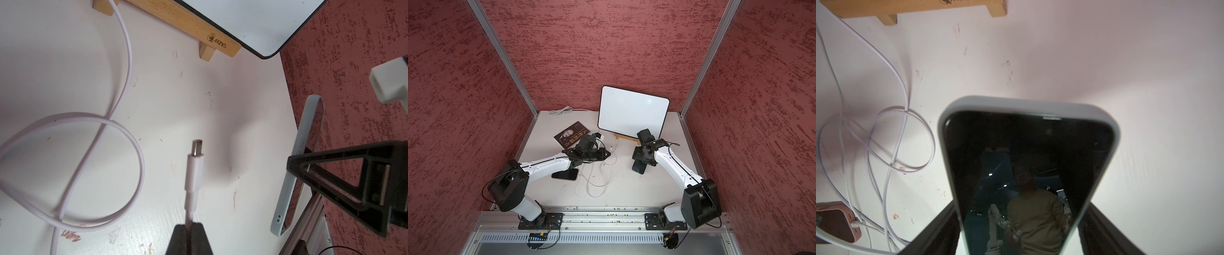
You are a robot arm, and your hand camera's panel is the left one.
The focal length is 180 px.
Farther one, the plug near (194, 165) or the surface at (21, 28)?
The surface at (21, 28), it's more distant.

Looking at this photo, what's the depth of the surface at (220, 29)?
The depth is 24.9 centimeters.

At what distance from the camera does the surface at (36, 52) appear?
14.3 centimeters or so.

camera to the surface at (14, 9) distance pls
Roughly 13.7 centimeters.

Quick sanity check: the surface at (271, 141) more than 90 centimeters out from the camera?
No

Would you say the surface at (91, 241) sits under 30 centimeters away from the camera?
Yes

